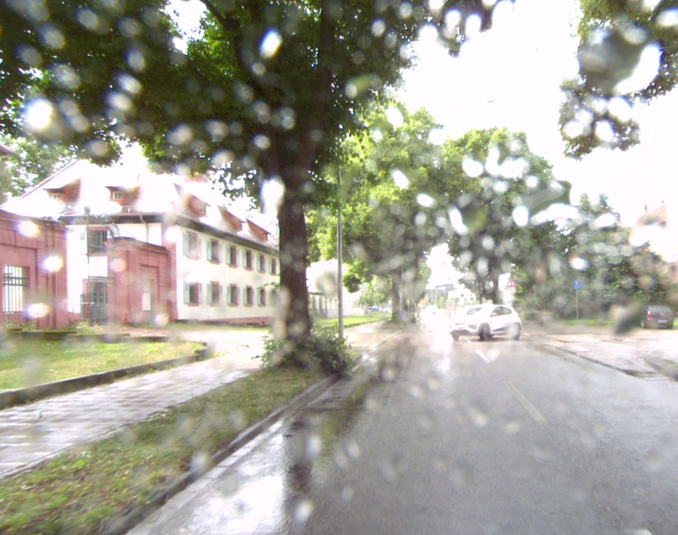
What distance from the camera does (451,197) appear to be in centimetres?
3627

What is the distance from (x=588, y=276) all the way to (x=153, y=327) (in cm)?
2834

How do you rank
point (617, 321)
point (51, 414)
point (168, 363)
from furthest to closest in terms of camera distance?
point (617, 321)
point (168, 363)
point (51, 414)

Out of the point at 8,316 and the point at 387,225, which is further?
the point at 387,225

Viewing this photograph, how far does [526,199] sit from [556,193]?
4168 millimetres

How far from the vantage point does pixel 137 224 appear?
30.9 m

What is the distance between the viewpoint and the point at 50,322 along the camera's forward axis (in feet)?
71.2

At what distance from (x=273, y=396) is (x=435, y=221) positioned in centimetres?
2695

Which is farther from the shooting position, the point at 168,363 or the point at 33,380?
the point at 168,363

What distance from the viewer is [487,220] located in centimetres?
3879

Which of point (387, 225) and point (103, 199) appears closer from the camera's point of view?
point (387, 225)

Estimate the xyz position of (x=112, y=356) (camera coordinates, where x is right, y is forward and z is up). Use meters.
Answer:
(-6.22, 15.10, -2.62)

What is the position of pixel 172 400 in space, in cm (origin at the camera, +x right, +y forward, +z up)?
(-267, 860, -228)

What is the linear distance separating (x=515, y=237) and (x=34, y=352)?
30895mm

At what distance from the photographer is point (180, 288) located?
102 ft

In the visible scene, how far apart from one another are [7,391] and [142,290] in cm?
1925

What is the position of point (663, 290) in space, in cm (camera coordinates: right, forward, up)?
(2285, 2942, -149)

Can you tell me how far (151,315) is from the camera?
29013 mm

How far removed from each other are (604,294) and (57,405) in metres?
32.0

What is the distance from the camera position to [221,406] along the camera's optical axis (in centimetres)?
764

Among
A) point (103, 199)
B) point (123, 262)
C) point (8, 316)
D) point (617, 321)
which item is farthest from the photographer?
point (103, 199)

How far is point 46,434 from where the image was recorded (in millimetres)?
6741

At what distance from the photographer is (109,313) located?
26550 millimetres
